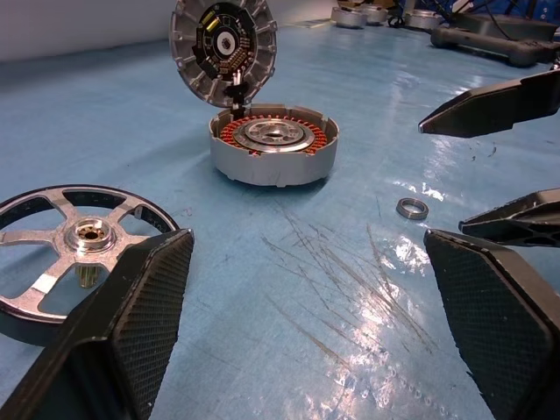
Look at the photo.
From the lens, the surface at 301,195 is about 9.4 in away.
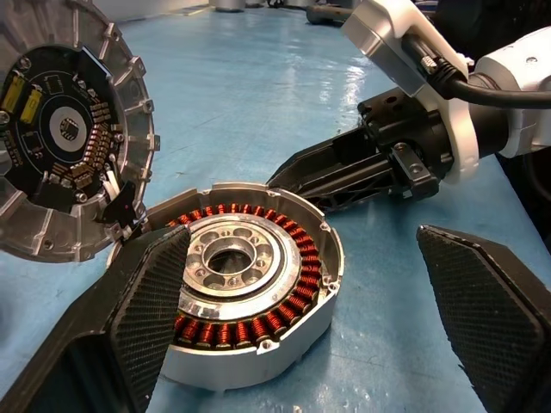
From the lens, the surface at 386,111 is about 7.3 in away.
